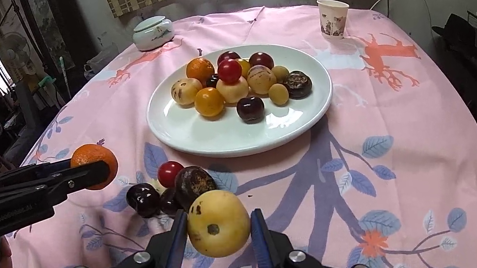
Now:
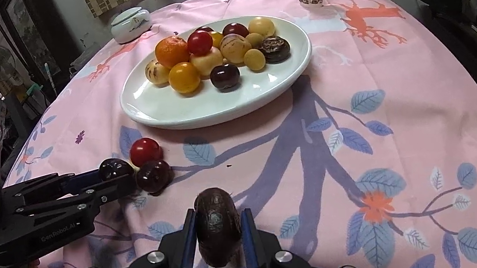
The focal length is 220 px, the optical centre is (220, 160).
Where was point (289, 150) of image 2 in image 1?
[304, 187]
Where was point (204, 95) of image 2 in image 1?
[227, 121]
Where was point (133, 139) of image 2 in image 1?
[157, 158]
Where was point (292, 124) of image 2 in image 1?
[309, 162]
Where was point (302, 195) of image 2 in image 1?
[312, 228]
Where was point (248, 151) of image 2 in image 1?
[268, 185]
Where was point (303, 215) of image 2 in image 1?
[312, 247]
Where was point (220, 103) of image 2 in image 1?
[244, 134]
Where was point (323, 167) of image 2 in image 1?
[332, 205]
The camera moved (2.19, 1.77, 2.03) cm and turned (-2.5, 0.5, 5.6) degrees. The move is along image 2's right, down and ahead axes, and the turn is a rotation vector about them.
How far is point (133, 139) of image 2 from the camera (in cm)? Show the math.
In image 1: (157, 158)
Lens distortion: too large to triangulate
Estimated depth: about 24.9 cm
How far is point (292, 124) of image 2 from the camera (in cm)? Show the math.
In image 1: (309, 162)
Lens distortion: too large to triangulate
Estimated depth: about 19.4 cm
